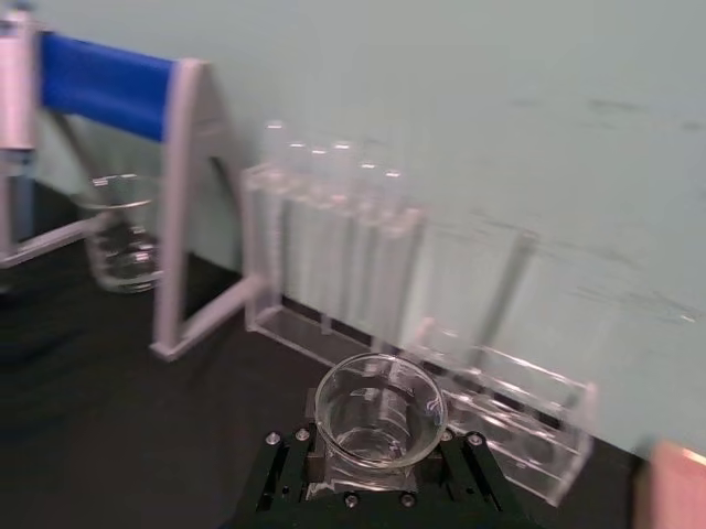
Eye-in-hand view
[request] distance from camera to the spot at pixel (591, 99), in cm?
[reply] The spot at pixel (591, 99) sits about 29.3 cm away.
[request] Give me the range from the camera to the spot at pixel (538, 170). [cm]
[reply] Somewhere near 33.0 cm.
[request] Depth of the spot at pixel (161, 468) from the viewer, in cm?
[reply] Maybe 34.0 cm.
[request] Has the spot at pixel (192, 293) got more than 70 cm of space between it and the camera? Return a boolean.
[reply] False
